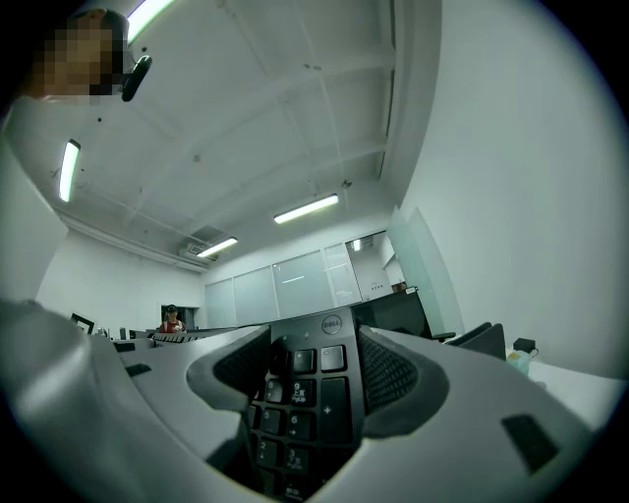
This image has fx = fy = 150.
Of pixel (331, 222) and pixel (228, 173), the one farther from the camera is pixel (331, 222).
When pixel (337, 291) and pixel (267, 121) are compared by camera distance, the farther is pixel (337, 291).
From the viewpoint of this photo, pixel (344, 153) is 2.29 metres away.
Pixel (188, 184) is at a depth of 2.04 metres.
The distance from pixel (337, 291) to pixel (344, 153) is 2.51 metres.
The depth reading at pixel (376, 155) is 2.59 metres.
